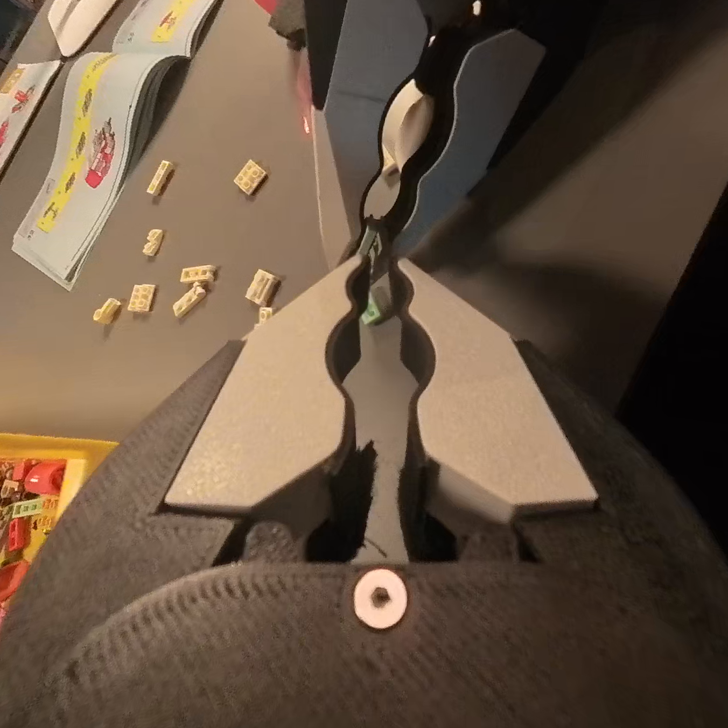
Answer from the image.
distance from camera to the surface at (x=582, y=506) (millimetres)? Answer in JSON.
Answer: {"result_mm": 66}
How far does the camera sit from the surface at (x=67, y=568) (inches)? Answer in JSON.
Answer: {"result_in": 2.5}
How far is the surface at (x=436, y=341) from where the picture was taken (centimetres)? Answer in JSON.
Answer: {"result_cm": 9.6}
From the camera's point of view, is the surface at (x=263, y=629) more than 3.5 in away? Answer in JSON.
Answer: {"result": false}
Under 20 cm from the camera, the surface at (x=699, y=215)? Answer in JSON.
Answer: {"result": true}
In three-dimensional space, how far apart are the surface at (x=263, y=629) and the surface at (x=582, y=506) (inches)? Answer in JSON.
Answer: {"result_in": 1.8}
